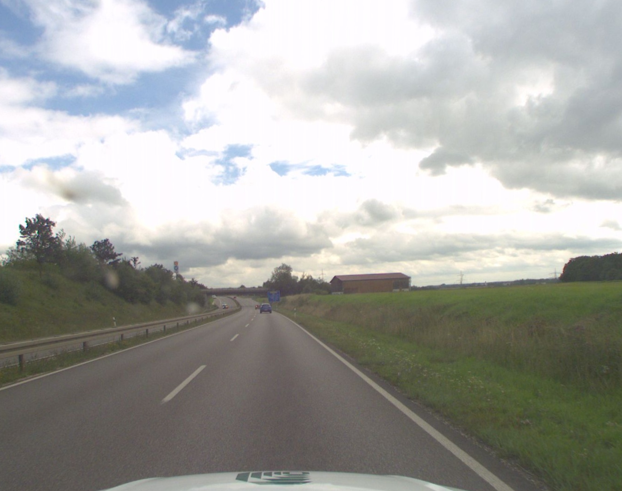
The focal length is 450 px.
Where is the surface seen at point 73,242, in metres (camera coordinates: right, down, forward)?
(-42.39, -0.65, 76.21)

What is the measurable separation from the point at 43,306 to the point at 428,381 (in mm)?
44471

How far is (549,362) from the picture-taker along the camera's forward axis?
9.57 meters

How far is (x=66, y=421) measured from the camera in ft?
18.3

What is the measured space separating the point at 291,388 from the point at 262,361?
402 cm

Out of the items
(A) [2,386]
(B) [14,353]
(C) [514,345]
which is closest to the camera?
(A) [2,386]

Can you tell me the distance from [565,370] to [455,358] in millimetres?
3999

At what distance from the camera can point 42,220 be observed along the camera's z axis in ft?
171

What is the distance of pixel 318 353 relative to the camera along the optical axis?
13308mm

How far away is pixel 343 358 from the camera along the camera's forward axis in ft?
39.9

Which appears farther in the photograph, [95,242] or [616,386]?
[95,242]

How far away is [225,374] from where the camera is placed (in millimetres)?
9380

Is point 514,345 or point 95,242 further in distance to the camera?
point 95,242

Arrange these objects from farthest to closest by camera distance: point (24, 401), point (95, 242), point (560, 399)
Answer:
point (95, 242), point (560, 399), point (24, 401)

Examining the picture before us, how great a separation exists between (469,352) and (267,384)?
7.06 m

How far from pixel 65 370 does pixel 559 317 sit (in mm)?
12841

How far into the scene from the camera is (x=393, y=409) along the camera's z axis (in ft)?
20.3

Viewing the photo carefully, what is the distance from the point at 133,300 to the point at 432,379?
71807mm

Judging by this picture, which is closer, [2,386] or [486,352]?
[2,386]

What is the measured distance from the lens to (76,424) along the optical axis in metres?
5.44

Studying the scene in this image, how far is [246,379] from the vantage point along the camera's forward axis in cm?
878

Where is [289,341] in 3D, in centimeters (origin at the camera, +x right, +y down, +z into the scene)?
(-96, 379, 1760)

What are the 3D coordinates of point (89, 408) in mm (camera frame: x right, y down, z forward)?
(-3408, 2447, 6325)
